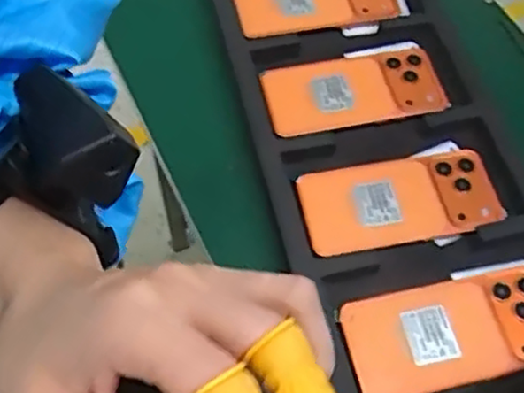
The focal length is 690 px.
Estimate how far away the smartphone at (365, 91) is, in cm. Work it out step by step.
Opposite edges: (266, 106), (438, 78)
True span across the line of sight ~ 16.2 cm
Span in the image = sqrt((438 - 266)**2 + (106 - 78)**2) = 174 px
Depth = focal length * true span / span in the image = 690 * 16.2 / 174 = 64.2 cm
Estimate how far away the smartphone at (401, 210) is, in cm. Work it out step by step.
Opposite edges: (304, 220), (495, 188)
True span across the line of sight ~ 16.3 cm
Span in the image = sqrt((495 - 304)**2 + (220 - 188)**2) = 194 px
Depth = focal length * true span / span in the image = 690 * 16.3 / 194 = 58.0 cm
